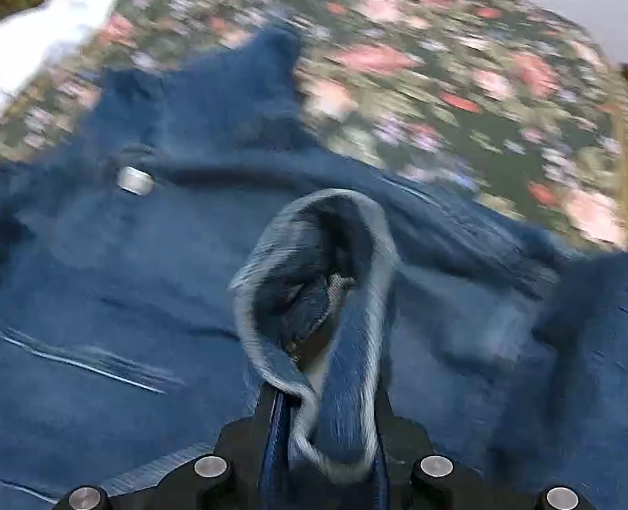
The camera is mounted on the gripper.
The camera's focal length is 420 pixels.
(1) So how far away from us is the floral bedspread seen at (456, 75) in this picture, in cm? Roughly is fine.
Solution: 31 centimeters.
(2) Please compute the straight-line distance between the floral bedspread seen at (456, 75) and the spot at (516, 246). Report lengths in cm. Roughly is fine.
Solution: 19 centimeters.
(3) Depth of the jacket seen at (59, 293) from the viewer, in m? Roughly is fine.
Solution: 0.26 meters.
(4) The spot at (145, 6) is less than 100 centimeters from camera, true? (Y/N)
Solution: Y.
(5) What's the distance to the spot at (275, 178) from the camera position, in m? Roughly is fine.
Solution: 0.22 meters.
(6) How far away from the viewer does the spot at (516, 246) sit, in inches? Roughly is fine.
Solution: 7 inches.
